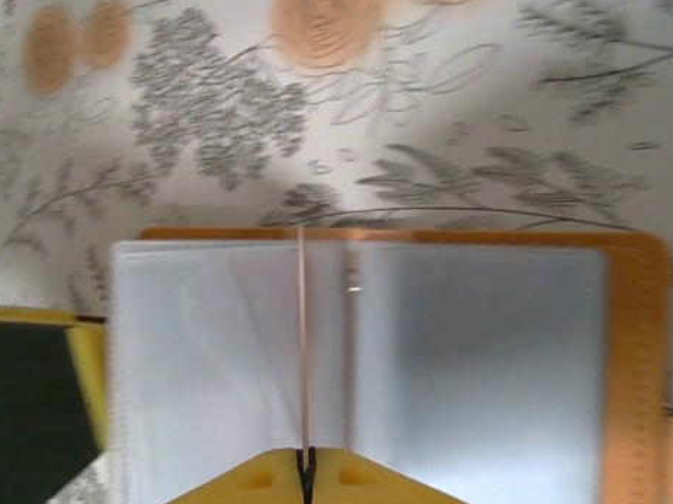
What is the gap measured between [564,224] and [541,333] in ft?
0.09

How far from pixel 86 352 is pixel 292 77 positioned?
0.10 m

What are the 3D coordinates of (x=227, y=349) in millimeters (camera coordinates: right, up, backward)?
(-30, -26, -152)

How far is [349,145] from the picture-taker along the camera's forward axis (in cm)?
17.0

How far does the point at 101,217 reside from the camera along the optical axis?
0.23 m

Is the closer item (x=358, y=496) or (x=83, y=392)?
(x=358, y=496)

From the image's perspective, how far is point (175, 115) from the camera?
0.678ft

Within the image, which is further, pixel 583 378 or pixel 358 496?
pixel 583 378

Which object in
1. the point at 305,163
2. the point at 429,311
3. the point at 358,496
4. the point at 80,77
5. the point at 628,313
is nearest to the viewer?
the point at 358,496

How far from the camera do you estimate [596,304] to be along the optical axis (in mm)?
137

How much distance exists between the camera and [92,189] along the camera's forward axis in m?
0.23

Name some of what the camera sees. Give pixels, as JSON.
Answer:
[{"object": "thin card", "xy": [303, 336]}]

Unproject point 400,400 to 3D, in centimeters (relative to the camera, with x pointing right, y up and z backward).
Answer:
(1.7, -4.1, -15.6)

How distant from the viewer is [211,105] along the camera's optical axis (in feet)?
0.65

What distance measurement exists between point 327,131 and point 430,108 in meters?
0.03

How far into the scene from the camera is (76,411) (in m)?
0.14

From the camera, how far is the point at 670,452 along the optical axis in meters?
0.13

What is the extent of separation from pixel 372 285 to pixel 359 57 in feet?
0.22
